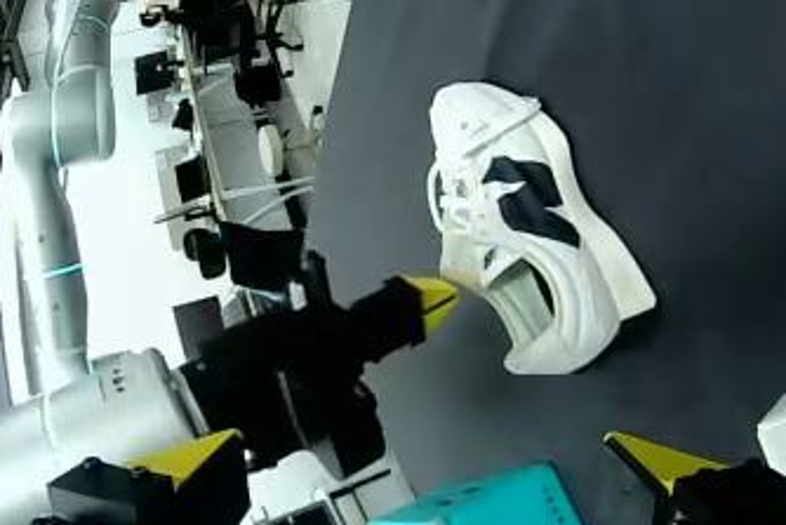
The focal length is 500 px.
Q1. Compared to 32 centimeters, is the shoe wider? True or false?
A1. false

